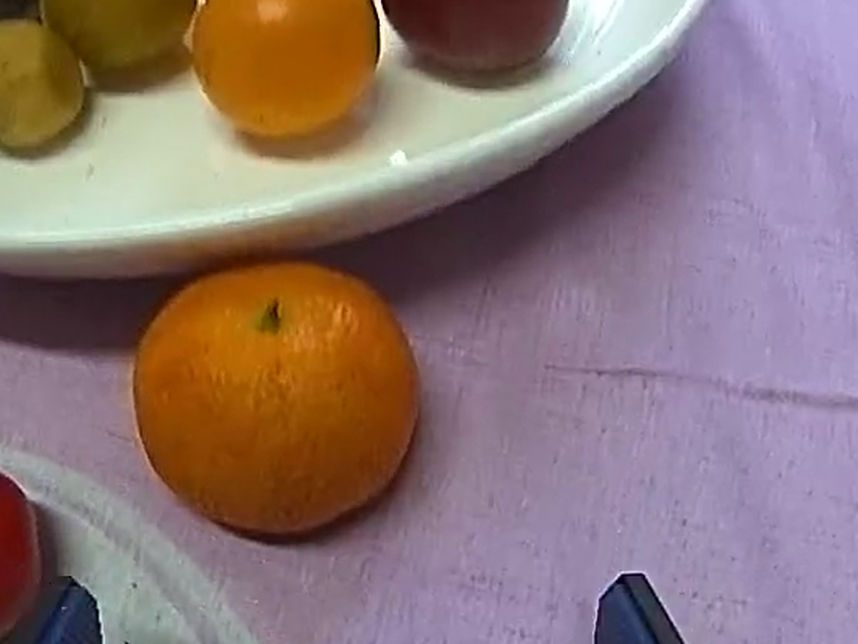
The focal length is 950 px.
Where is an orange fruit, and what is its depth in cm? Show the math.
Pixel: (272, 380)
Edge pixels: (133, 399), (417, 399)
Apparent size = 417 - 133 = 284 px
Real size ≈ 4.3 cm
Depth = focal length * real size / apparent size = 950 * 4.3 / 284 = 14.4 cm
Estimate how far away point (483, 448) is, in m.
0.158
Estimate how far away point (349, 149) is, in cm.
19.2
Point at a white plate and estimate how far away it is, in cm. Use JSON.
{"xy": [153, 186], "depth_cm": 19.1}
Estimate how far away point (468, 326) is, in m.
0.173
